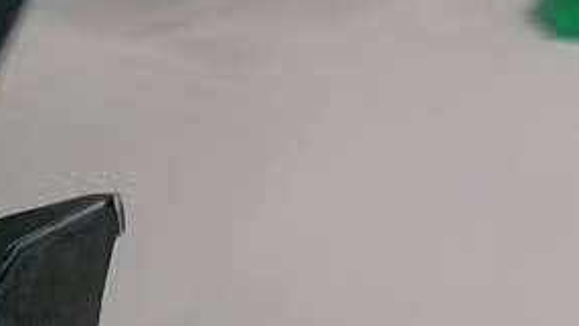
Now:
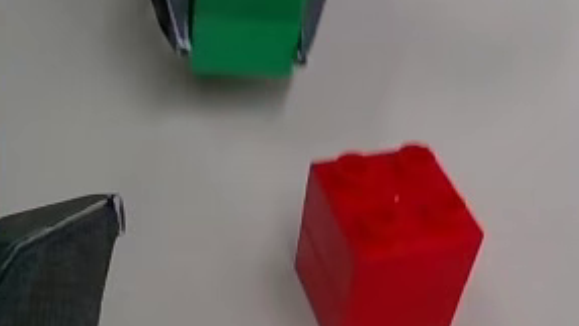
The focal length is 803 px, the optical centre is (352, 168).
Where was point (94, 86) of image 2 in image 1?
hidden
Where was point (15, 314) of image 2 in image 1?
on the gripper
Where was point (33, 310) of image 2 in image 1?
on the gripper
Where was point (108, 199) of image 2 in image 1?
on the gripper
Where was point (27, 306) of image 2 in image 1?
on the gripper
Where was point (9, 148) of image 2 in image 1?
out of view
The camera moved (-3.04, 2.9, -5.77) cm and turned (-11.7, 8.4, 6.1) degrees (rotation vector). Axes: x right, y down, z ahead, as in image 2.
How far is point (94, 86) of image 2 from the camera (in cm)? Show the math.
In image 1: hidden, so can't triangulate
Estimated depth ≈ 25.3 cm
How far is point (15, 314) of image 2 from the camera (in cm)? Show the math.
In image 1: it moves with the camera, so can't triangulate
Estimated depth ≈ 7.0 cm
